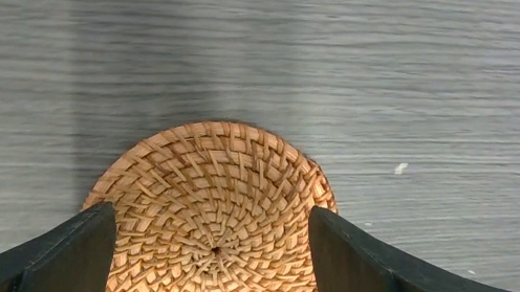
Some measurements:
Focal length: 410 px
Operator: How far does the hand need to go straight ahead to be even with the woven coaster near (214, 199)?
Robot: The forward offset of the woven coaster near (214, 199) from the gripper's fingertips along the gripper's axis is 0.5cm.
